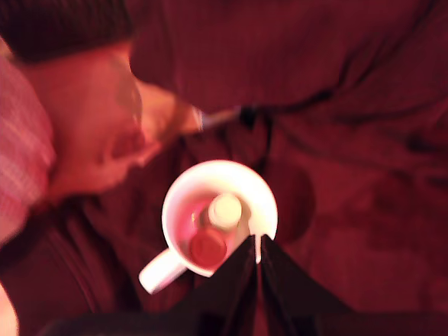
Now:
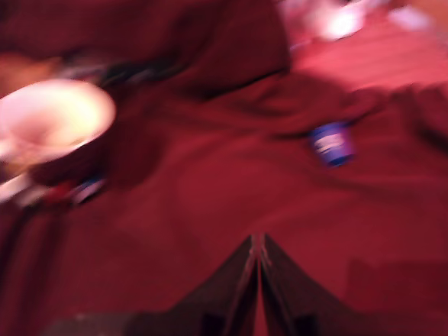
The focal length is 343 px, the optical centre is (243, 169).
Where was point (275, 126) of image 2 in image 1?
[440, 167]
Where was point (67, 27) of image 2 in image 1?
[227, 78]
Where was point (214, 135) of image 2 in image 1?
[364, 175]
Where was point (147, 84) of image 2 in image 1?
[295, 113]
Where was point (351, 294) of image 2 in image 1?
out of view
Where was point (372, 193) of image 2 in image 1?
out of view
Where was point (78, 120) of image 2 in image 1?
[239, 193]
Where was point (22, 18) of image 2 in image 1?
[167, 52]
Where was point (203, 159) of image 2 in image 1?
[354, 210]
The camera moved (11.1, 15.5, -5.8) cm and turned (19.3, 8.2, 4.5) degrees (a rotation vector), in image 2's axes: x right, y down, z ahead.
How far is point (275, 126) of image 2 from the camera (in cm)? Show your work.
In image 1: (440, 167)
Lens distortion: small
Corrected for the turn = (440, 167) rotated by (-19.3, -8.2, -4.5) degrees = (390, 269)
Shift in y = 269 - 126 = 143 px
Pixels from centre = 269 - 169 = 100 px
Depth = (focal length · move down - pixels from centre · move ahead) / shift = (343 · 15.5 - 100 · (-5.8)) / 143 = (5316.5 - (-580)) / 143 = 5896.5 / 143 = 41.2 cm
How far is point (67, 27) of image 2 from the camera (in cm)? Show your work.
In image 1: (227, 78)
Lens distortion: small
Corrected for the turn = (227, 78) rotated by (-19.3, -8.2, -4.5) degrees = (175, 199)
Shift in y = 199 - 27 = 172 px
Pixels from centre = 199 - 169 = 30 px
Depth = (focal length · move down - pixels from centre · move ahead) / shift = (343 · 15.5 - 30 · (-5.8)) / 172 = (5316.5 - (-174)) / 172 = 5490.5 / 172 = 31.9 cm
